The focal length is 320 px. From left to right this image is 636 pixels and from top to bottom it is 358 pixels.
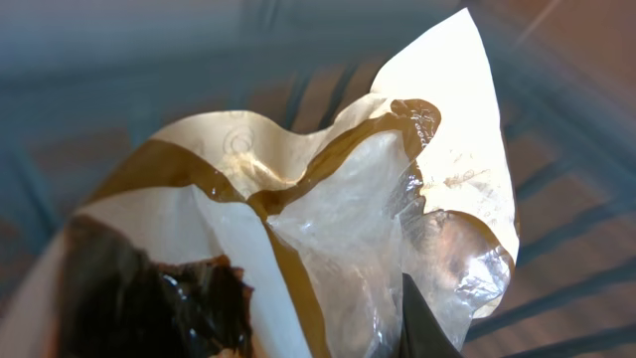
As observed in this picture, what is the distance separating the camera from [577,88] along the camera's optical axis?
37.0cm

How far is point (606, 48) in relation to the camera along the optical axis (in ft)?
1.13

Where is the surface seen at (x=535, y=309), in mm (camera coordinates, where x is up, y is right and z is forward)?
(-98, 163, 241)

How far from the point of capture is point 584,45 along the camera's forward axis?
354mm

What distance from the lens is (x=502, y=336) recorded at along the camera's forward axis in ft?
0.86

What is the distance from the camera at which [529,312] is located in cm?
24.4

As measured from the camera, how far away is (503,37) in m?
0.41

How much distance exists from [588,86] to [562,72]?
0.03 metres

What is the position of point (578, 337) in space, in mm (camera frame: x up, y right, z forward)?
(-111, 182, 224)

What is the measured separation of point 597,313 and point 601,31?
0.991 feet

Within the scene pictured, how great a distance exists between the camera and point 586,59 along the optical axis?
1.173ft

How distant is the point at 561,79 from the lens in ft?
1.24

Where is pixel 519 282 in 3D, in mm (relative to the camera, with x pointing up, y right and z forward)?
(-79, 154, 246)

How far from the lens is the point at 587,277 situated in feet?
0.71

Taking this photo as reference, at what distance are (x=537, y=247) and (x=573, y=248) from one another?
0.02 metres
